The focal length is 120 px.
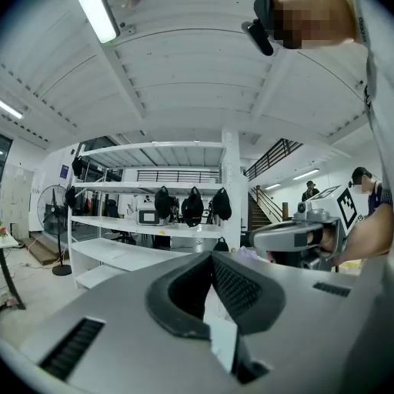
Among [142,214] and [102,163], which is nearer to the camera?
[142,214]

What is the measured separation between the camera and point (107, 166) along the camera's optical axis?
1675 mm

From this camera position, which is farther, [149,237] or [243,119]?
[149,237]

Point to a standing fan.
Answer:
(56, 211)

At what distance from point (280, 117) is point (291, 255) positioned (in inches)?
91.56

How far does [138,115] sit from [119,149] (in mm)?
899

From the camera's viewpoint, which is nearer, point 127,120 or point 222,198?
point 222,198

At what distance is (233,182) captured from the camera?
3.327 feet

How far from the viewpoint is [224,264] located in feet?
0.295

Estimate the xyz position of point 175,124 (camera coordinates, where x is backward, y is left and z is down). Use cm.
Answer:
(-169.5, 37.2, -117.6)

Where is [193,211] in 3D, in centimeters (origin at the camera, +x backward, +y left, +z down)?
(-90.7, 2.8, 11.2)

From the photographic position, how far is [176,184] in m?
1.000

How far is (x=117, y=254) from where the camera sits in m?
1.138

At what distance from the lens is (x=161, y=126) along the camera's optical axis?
173.3cm

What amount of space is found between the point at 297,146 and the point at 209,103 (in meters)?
2.866

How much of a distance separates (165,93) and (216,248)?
2.046 m

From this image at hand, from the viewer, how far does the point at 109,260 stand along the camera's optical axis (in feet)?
3.177

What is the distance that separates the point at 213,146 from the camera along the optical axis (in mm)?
1022
